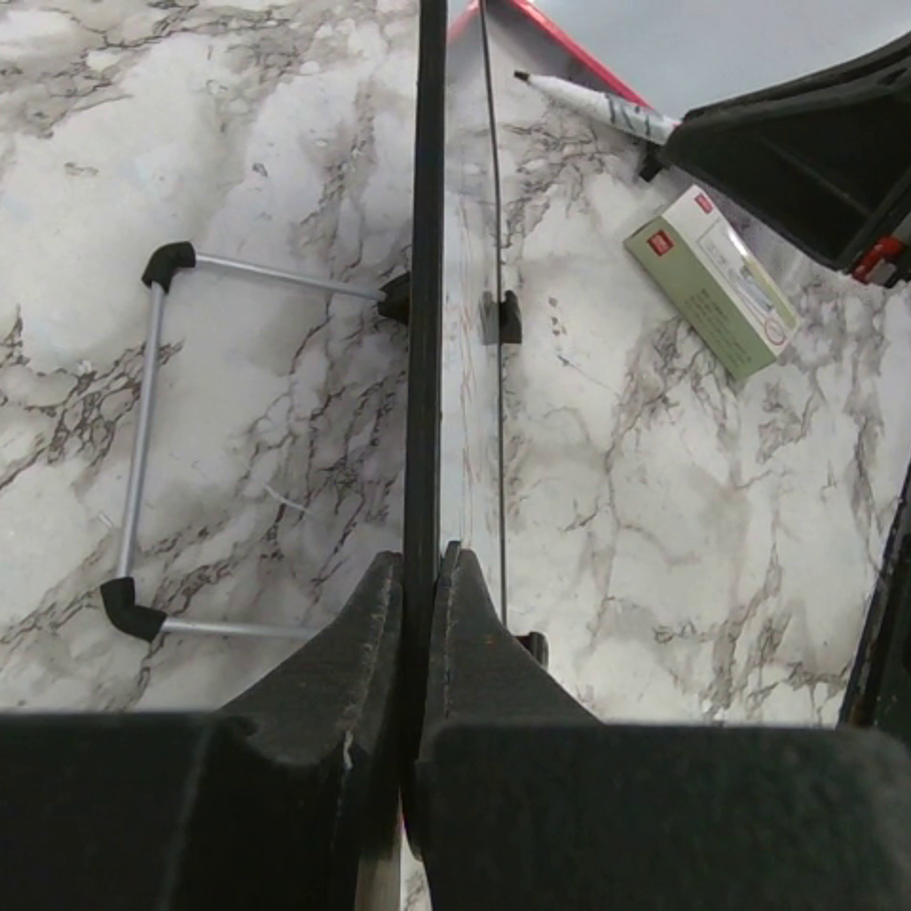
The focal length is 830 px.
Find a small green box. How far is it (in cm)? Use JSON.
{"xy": [689, 247], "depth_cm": 47.6}
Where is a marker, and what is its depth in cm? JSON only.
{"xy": [650, 124], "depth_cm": 32.0}
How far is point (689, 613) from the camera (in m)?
0.42
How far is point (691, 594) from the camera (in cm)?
42.4
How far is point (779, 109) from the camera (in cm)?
28.8
